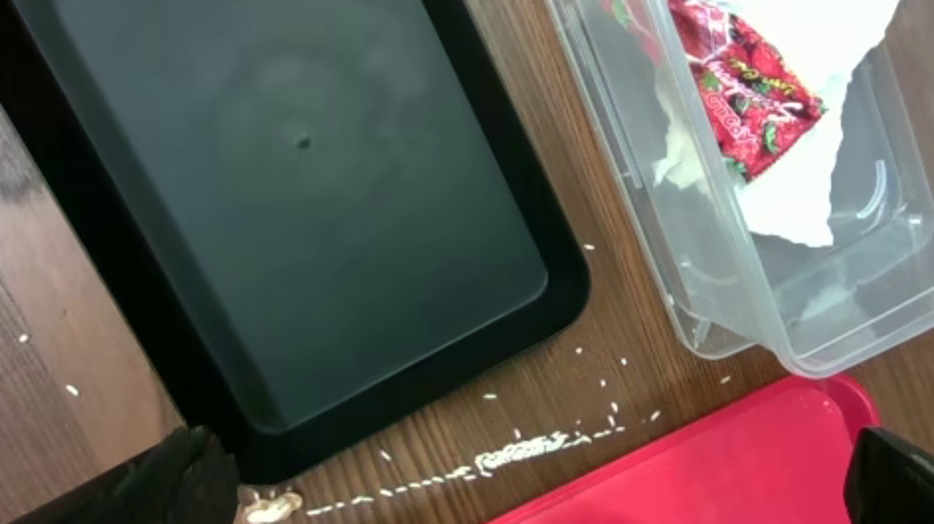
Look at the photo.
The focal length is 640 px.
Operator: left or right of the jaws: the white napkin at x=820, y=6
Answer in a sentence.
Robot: In the photo, the white napkin at x=820, y=6 is found to the right of the gripper.
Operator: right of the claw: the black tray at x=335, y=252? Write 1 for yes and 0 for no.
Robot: 0
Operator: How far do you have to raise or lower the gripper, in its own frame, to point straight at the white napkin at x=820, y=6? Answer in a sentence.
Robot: Measured in the wrist cam image, the white napkin at x=820, y=6's vertical distance from the end effector's aim line is 32mm up.
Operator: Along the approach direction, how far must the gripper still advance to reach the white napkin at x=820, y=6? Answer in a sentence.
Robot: Along the gripper's pointing direction, the white napkin at x=820, y=6 lies ahead of the fingertips by 287mm.
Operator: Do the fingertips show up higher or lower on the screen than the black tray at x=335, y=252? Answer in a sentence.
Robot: The fingertips are lower in the photo.
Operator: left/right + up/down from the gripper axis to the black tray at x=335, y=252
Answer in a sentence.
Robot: The sideways and vertical offset from the gripper's axis to the black tray at x=335, y=252 is 101mm left and 75mm down.
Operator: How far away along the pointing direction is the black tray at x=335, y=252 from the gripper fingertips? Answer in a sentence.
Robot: Along where the gripper points, the separation between its tips and the black tray at x=335, y=252 is 209mm.
